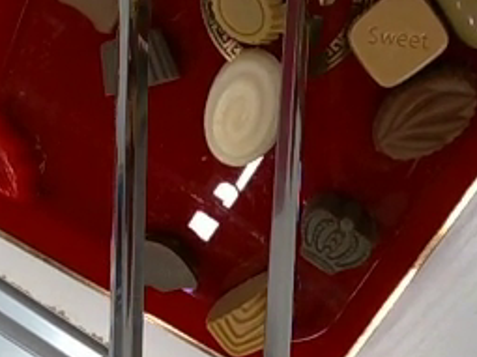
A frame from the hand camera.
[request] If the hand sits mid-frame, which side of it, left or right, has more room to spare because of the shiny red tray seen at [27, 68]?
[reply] right
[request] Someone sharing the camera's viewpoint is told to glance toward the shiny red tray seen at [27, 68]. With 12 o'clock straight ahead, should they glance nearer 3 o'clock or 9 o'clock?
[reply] 9 o'clock
